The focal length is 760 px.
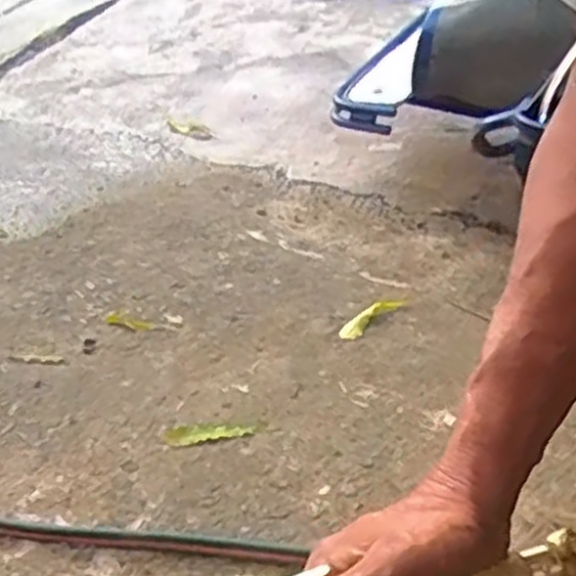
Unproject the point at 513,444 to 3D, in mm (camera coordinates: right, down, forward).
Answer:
(117, 83, 403)

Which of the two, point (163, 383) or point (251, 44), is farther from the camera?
point (251, 44)

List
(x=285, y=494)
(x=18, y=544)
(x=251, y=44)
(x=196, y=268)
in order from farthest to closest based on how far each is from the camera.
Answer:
(x=251, y=44) > (x=196, y=268) > (x=285, y=494) > (x=18, y=544)

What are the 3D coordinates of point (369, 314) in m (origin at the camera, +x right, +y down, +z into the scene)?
(0.147, 0.054, 1.441)

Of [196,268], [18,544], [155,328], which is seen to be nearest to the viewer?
[18,544]

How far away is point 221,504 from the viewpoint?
981 mm

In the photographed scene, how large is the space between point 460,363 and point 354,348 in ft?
0.592

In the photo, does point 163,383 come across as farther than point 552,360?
Yes

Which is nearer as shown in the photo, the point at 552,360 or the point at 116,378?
the point at 552,360

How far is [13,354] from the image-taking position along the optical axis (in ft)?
4.168

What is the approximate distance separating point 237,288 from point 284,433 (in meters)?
0.450

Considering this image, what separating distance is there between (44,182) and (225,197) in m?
0.448

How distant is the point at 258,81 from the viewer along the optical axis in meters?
2.376

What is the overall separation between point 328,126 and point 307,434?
1.125m

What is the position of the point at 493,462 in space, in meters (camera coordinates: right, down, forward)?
(0.106, 0.091, 0.398)

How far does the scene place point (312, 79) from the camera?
2.346m

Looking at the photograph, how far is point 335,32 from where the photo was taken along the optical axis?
8.286 ft

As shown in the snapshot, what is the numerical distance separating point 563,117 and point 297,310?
1.034 meters

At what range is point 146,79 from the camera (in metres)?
2.422

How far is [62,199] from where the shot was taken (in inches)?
70.57

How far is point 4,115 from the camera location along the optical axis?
7.535 ft

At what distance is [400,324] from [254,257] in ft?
1.206

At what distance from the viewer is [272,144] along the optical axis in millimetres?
2056
